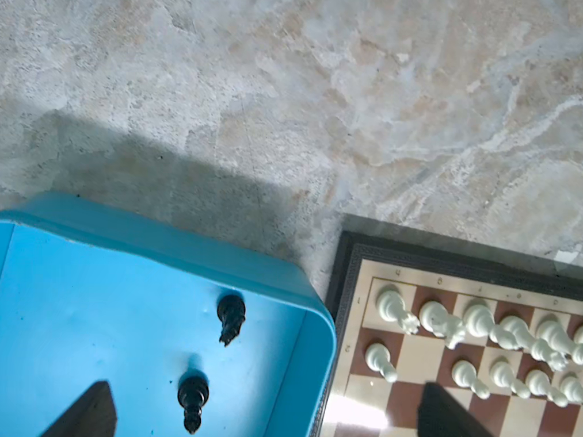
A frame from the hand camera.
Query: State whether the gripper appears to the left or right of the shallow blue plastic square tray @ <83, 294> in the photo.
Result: Right.
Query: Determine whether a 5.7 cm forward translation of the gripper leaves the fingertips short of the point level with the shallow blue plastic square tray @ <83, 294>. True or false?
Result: True.
